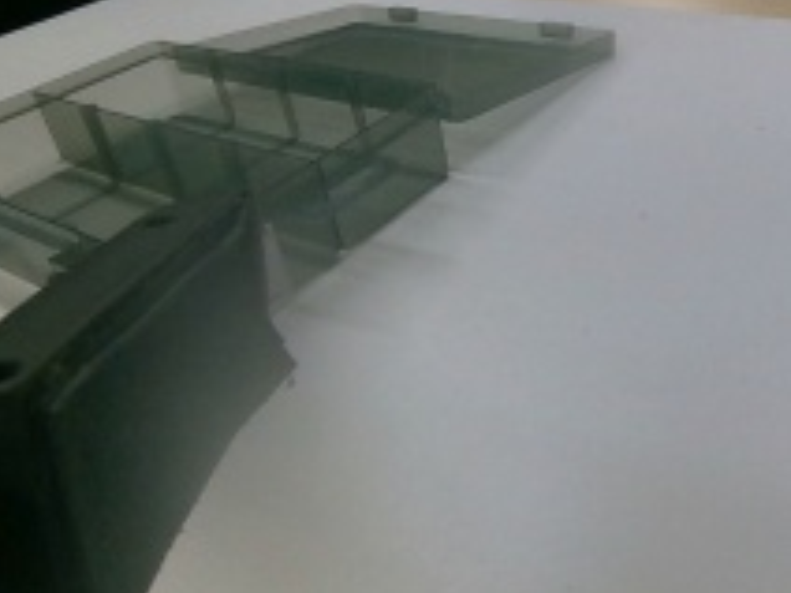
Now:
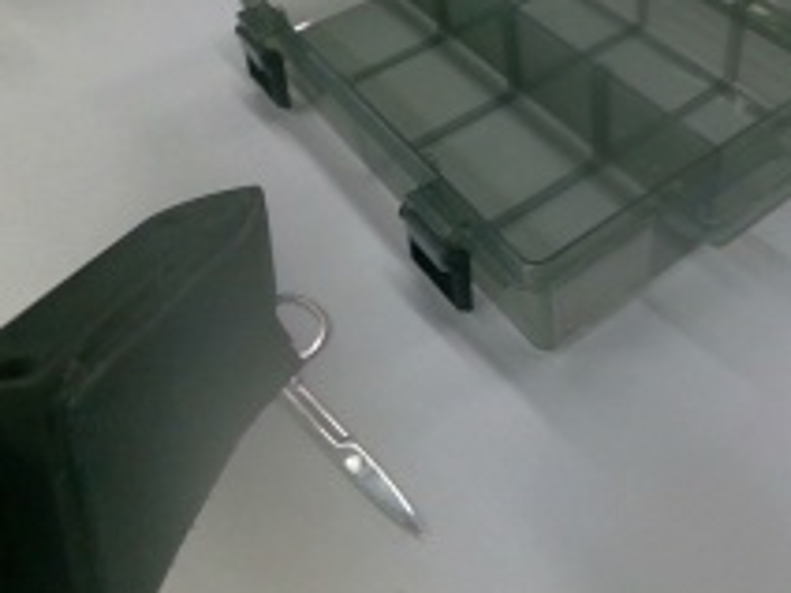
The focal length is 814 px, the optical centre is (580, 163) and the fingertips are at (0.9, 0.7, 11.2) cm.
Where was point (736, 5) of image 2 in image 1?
[350, 90]
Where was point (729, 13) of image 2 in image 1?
[348, 100]
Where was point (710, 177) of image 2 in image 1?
[313, 184]
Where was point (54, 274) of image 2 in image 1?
out of view
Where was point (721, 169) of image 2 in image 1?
[325, 181]
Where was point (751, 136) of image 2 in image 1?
[345, 152]
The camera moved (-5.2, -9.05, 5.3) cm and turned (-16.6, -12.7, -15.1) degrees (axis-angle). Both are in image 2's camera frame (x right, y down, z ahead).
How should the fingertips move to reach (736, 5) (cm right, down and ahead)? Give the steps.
Same point in image 1: (350, 90)
Lens distortion: small
Without the rotation = (350, 90) rotated by (16.6, 12.7, 15.1) degrees = (585, -190)
Shift in y = -190 - 5 = -195 px
Pixels from centre = -190 - 163 = -353 px
Depth = (focal length × move down - pixels from centre × move ahead) / shift = (814 × (-9.05) - (-353) × 5.3) / (-195) = (-7366.7 - (-1870.9)) / (-195) = -5495.8 / (-195) = 28.2 cm
Right of the camera = (x - centre x) × depth / focal length = (736 - 580) × 28.2 / 814 = 5.4 cm
Down from the camera = (y - centre y) × depth / focal length = (5 - 163) × 28.2 / 814 = -5.5 cm
From the fingertips = (right, down, depth) - fingertips = (5.4, -5.5, 28.2) - (0.9, 0.7, 11.2) = (4.5, -6.2, 17.0) cm
Would the fingertips close on that exact spot? no
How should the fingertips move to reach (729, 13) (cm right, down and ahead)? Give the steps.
Same point in image 1: (348, 100)
Lens distortion: small
Without the rotation = (348, 100) rotated by (16.6, 12.7, 15.1) degrees = (581, -180)
Shift in y = -180 - 13 = -193 px
Pixels from centre = -180 - 163 = -343 px
Depth = (focal length × move down - pixels from centre × move ahead) / shift = (814 × (-9.05) - (-343) × 5.3) / (-193) = (-7366.7 - (-1817.9)) / (-193) = -5548.8 / (-193) = 28.8 cm
Right of the camera = (x - centre x) × depth / focal length = (729 - 580) × 28.8 / 814 = 5.3 cm
Down from the camera = (y - centre y) × depth / focal length = (13 - 163) × 28.8 / 814 = -5.3 cm
From the fingertips = (right, down, depth) - fingertips = (5.3, -5.3, 28.8) - (0.9, 0.7, 11.2) = (4.4, -6.0, 17.6) cm
Would the fingertips close on that exact spot? no
